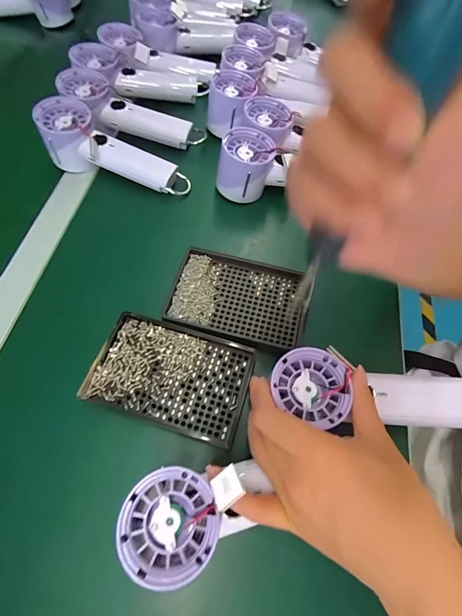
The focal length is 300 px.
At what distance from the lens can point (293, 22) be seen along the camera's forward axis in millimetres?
493

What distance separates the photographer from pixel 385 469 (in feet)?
0.62

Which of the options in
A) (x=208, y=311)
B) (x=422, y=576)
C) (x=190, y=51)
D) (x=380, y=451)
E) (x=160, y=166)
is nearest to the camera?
(x=422, y=576)

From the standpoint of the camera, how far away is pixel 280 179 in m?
0.37

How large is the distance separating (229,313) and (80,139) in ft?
0.93

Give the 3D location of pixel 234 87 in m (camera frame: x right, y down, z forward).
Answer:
(0.005, -0.302, 0.417)

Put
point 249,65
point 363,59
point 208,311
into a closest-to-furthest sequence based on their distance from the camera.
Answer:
point 363,59, point 208,311, point 249,65

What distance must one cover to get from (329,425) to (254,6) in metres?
0.77

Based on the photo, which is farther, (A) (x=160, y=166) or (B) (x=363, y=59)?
(A) (x=160, y=166)

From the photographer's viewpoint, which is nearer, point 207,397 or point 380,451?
point 380,451

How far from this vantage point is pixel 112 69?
44.1cm

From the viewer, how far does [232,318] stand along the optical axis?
1.018ft

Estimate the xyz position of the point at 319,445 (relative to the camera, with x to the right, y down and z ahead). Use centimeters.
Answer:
(5.7, 8.8, 19.5)

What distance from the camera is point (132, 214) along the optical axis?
0.51 meters

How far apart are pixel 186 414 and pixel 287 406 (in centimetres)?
8.9

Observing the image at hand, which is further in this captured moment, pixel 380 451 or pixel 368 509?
pixel 380 451

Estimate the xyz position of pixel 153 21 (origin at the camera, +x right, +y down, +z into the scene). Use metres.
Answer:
(-0.122, -0.451, 0.480)

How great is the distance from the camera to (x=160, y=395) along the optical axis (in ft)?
0.90

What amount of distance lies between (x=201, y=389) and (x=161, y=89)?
0.45m

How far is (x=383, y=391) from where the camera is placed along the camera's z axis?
0.831ft

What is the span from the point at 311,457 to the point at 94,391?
0.625 ft

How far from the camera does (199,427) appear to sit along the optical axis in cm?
26.3

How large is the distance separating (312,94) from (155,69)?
0.792 ft
